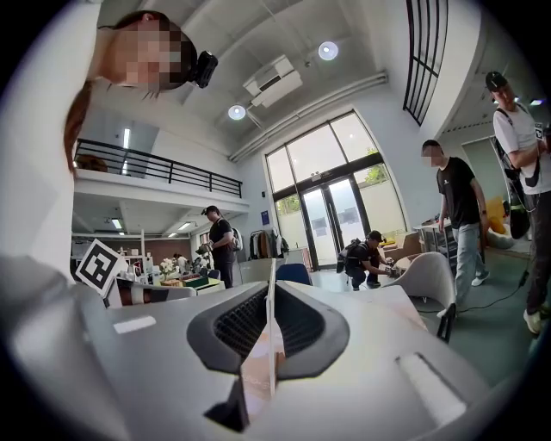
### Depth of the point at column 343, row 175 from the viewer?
Its depth is about 3.28 m.

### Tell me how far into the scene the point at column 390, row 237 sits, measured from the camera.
2.58 m or so.

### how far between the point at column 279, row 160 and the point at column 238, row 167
~1.92 m

